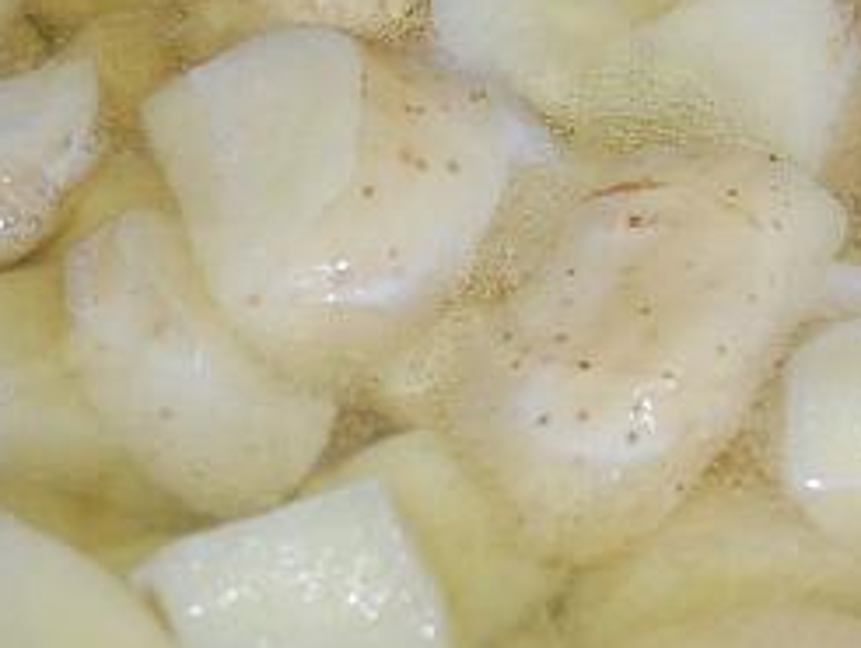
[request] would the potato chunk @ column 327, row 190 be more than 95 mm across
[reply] no
